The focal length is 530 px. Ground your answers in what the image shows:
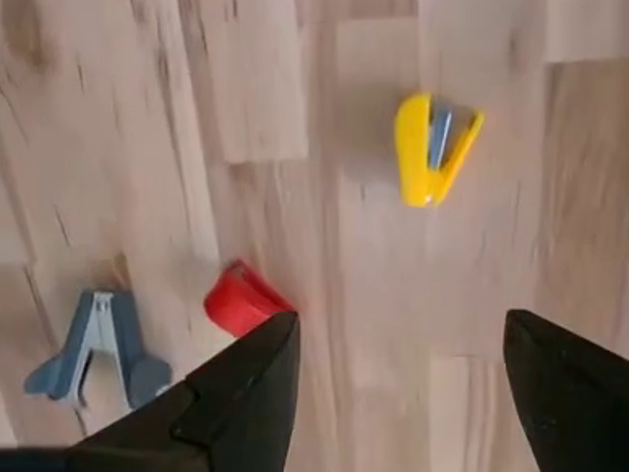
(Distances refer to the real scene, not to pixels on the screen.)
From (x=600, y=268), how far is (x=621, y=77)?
0.073 m

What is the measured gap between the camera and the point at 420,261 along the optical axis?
213mm

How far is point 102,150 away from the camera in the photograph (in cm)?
22.8

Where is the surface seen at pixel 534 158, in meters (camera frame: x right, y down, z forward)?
(0.083, -0.029, 0.191)

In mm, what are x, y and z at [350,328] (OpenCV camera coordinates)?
(17, 41, 231)

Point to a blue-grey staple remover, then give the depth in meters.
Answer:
[130, 334], 0.246 meters

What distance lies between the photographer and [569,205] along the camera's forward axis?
193 millimetres

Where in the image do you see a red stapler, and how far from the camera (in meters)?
[245, 296], 0.217 meters

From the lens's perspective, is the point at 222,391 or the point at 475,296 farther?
the point at 475,296

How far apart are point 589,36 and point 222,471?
182 mm

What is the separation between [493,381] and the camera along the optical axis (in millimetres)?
224

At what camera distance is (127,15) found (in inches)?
8.14

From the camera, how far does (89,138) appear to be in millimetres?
227

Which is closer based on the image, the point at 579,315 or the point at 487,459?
the point at 579,315

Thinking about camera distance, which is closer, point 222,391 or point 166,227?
point 222,391

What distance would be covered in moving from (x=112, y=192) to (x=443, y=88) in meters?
0.146

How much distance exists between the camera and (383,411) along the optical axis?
0.790ft

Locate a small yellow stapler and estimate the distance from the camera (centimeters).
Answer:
[435,148], 18.4 centimeters

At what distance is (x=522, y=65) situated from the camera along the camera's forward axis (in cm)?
18.1

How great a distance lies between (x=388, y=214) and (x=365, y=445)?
11.6cm
